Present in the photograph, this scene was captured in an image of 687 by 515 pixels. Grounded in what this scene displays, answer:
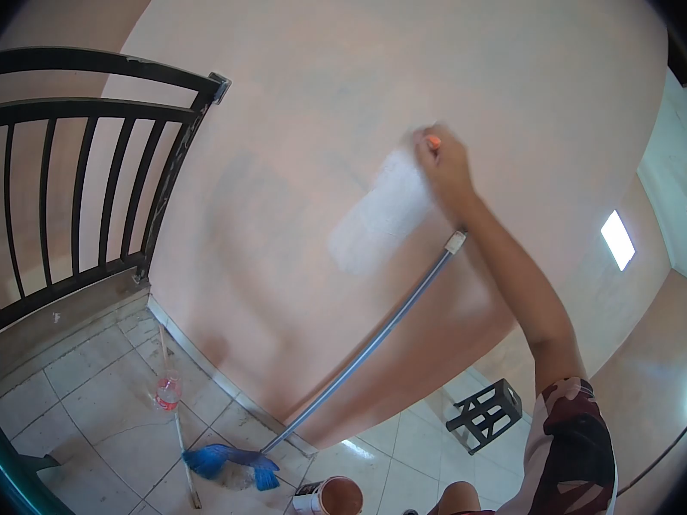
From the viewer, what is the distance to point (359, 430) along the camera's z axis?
73.2 centimetres

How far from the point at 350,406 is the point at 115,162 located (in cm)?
91.7

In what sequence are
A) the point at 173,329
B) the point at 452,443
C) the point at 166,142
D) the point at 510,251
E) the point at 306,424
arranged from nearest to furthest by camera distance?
1. the point at 510,251
2. the point at 166,142
3. the point at 306,424
4. the point at 173,329
5. the point at 452,443

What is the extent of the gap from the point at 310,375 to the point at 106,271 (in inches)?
28.48

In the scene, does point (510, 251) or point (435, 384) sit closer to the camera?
point (510, 251)

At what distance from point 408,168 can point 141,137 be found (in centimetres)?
63.3

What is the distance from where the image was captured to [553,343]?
0.26m

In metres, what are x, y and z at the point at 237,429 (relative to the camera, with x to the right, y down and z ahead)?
(-0.384, 0.627, 0.755)

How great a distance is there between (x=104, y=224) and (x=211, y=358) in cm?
58.2

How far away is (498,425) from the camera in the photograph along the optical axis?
1.36 metres

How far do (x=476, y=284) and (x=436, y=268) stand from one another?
0.10 meters

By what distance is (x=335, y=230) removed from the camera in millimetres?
570

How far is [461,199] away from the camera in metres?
0.36

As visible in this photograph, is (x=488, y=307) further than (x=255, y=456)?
No

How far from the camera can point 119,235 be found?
1.955 ft

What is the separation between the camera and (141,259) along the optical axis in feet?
2.45

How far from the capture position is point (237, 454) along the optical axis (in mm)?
611

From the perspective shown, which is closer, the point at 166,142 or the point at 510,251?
the point at 510,251

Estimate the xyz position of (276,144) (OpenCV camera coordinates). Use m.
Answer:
(-0.148, -0.254, 0.542)

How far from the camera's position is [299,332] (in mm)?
668

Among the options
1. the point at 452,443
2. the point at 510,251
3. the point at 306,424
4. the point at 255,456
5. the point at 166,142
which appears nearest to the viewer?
the point at 510,251

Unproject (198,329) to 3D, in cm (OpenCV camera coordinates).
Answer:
(-49.5, 24.5, 78.6)

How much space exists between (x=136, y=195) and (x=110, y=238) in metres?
0.15
